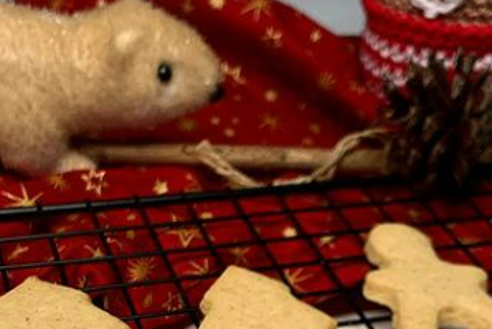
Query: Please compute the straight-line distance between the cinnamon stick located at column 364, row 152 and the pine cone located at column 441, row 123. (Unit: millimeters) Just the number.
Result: 34
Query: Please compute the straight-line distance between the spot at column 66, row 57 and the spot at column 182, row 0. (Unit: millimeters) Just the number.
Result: 95
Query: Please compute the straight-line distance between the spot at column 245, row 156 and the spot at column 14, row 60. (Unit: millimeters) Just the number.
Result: 90
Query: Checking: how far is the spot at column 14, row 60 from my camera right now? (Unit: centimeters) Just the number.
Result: 54.9
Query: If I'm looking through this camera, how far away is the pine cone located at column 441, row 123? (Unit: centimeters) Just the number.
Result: 55.2
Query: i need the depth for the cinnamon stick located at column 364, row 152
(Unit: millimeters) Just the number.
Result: 575
